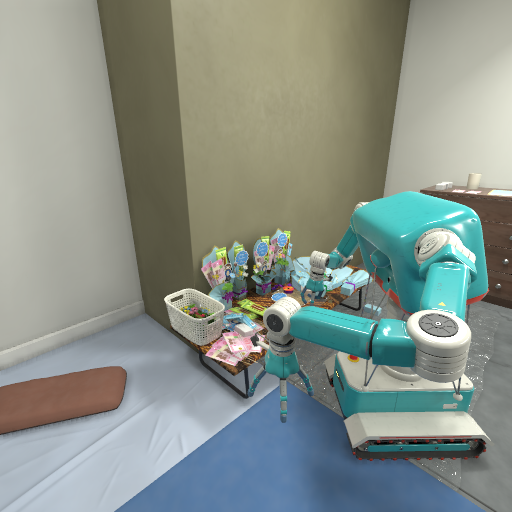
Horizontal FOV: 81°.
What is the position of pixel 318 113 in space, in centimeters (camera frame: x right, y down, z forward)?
(39.1, -89.1, 187.2)

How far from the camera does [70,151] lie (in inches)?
60.55

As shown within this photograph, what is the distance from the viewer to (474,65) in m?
2.202

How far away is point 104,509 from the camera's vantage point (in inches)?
37.13

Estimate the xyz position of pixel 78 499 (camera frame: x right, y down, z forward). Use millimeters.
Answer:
(-575, 789, 970)

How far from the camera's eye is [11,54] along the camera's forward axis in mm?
1300

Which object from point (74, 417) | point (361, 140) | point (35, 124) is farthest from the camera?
point (361, 140)

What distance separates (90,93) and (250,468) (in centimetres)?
185.5

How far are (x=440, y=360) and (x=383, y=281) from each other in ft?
2.148

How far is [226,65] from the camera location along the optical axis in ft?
4.347

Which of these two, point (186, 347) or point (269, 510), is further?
point (186, 347)

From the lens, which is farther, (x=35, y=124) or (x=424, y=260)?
(x=35, y=124)

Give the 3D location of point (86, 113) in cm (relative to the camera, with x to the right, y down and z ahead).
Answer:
(-87.7, -73.7, 154.9)

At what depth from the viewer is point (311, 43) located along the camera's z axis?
1679mm

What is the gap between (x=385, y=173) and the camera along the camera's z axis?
9.204 feet

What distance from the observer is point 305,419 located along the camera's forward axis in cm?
124.6

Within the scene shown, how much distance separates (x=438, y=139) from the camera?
8.106 feet

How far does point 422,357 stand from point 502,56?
2.655 metres

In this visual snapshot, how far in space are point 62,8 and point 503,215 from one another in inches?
107.14

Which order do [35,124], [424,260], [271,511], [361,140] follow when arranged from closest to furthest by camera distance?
1. [424,260]
2. [271,511]
3. [35,124]
4. [361,140]

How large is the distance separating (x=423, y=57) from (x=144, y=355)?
117.96 inches

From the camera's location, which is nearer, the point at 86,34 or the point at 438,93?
the point at 86,34

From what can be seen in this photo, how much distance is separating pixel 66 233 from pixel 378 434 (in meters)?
1.722
